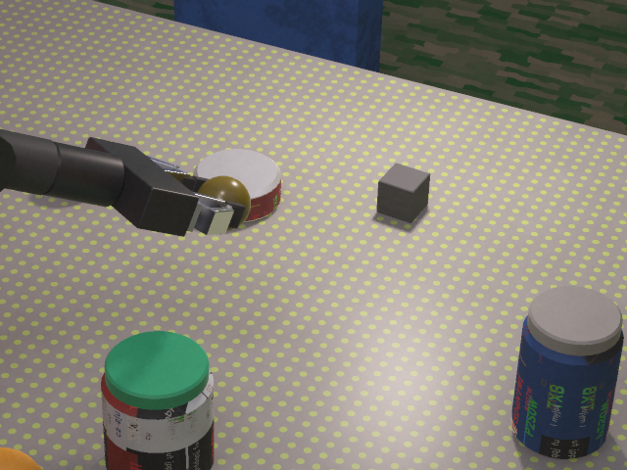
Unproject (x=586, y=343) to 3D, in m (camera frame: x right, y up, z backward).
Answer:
(0.211, -0.084, -1.369)

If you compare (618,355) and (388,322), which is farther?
(388,322)

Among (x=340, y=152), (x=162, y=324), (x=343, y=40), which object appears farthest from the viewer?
(x=343, y=40)

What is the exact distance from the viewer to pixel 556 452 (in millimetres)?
1432

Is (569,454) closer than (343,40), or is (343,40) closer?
(569,454)

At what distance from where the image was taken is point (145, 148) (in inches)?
70.73

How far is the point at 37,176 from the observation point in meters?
1.338

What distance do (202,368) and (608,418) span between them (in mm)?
338

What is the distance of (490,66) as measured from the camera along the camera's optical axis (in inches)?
145.12

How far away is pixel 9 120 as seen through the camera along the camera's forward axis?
6.006 feet

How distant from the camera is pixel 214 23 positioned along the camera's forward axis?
3501mm

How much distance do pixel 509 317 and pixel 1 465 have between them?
0.502 m

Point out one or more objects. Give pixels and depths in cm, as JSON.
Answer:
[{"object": "block", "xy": [403, 193], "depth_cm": 168.8}]

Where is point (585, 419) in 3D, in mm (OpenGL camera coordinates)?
(217, -147, -1412)

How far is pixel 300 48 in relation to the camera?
344.7 cm

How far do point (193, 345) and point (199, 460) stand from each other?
0.299 ft

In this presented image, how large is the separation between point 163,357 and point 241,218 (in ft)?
0.503

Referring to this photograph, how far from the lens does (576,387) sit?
1390 millimetres
